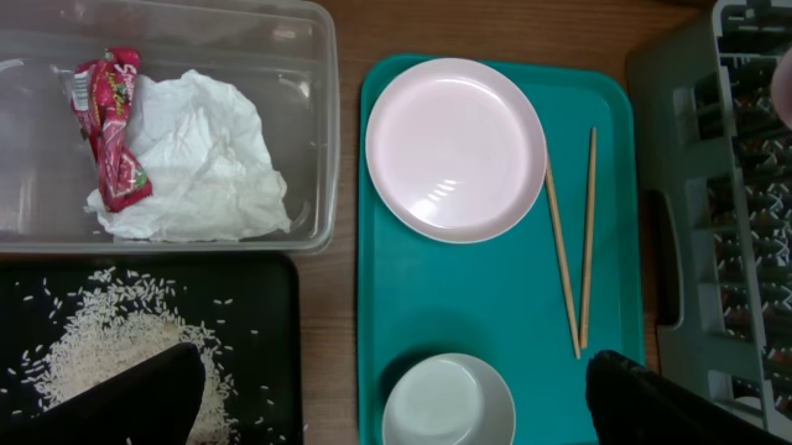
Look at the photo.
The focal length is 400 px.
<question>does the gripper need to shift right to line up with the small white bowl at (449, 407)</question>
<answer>yes</answer>
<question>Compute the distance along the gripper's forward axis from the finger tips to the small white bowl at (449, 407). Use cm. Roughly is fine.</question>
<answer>Looking down the gripper's axis, the fingertips are behind the small white bowl at (449, 407) by 20 cm.</answer>
